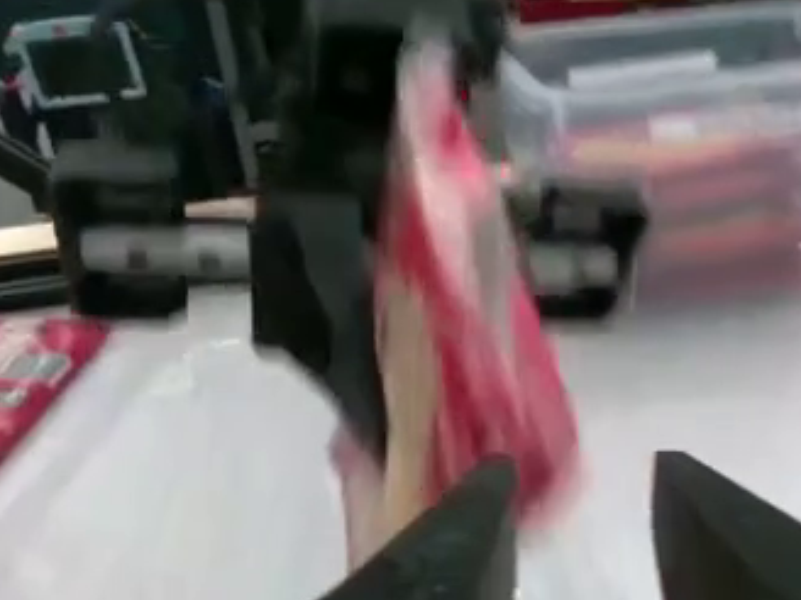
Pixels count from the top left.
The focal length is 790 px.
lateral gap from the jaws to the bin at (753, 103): Right by 116 millimetres
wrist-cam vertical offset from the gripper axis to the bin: Up by 30 millimetres
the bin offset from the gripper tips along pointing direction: 326 millimetres
